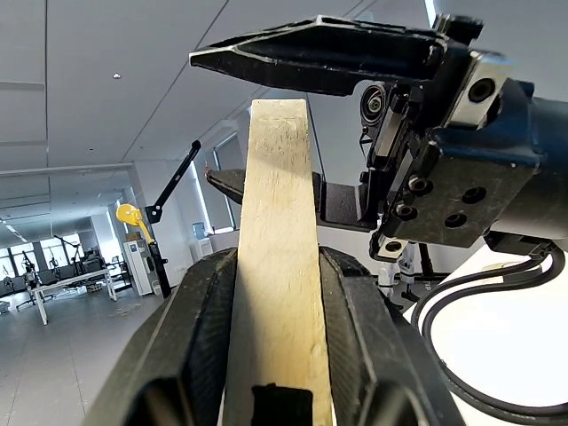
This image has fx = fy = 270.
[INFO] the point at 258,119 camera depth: 128 millimeters
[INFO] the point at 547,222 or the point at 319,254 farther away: the point at 547,222
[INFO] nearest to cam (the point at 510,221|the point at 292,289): the point at 292,289
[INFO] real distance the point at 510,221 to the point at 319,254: 94 millimeters
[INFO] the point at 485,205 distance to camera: 103 millimeters
